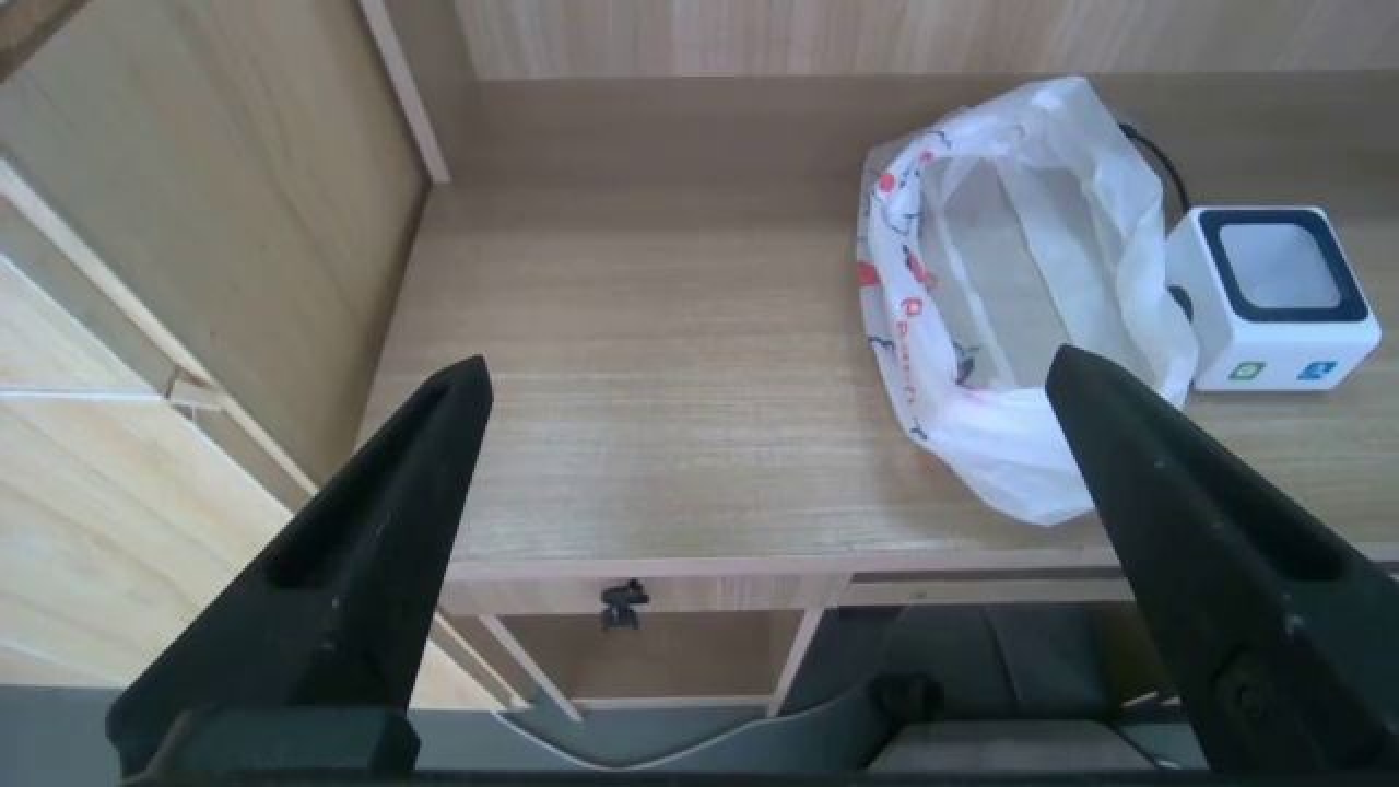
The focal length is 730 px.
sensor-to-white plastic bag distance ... 21.2 inches
